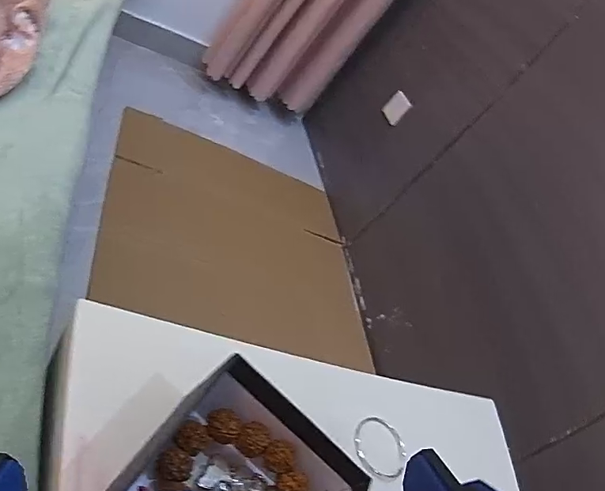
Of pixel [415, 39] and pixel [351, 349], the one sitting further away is pixel [415, 39].
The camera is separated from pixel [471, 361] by 951 mm.
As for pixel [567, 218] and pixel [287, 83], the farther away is pixel [287, 83].
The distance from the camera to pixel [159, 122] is 1291 mm.
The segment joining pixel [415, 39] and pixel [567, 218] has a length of 846 mm.
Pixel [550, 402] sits 775 mm from the camera.
